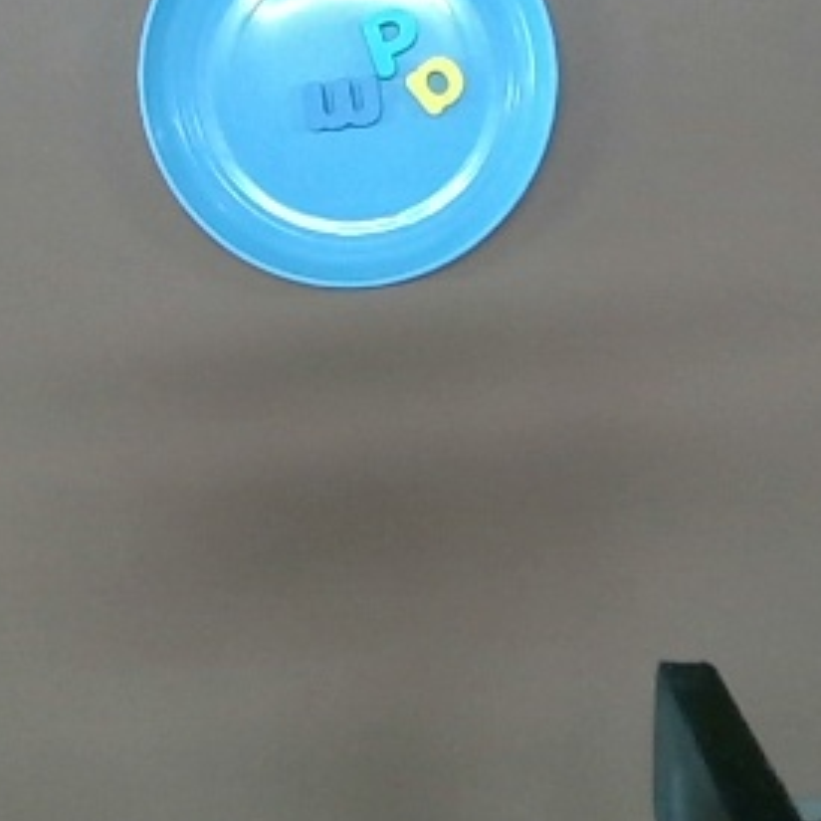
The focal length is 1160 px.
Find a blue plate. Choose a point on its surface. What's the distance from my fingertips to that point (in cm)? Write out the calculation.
Where the fingertips would meet: at (318, 689), depth ≈ 16.4 cm
Blue plate: at (344, 67), depth ≈ 56.3 cm
Ahead = object depth − fingertip depth = 56.3 − 16.4 = 39.9 cm
Right of the fingertips ≈ -1.2 cm
Down from the fingertips ≈ -15.2 cm
Distance = √(ahead² + right² + down²) = √(39.9² + (-1.2)² + (-15.2)²) = 42.7 cm
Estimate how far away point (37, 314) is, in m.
0.589
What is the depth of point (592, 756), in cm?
62.4
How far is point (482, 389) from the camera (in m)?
0.591
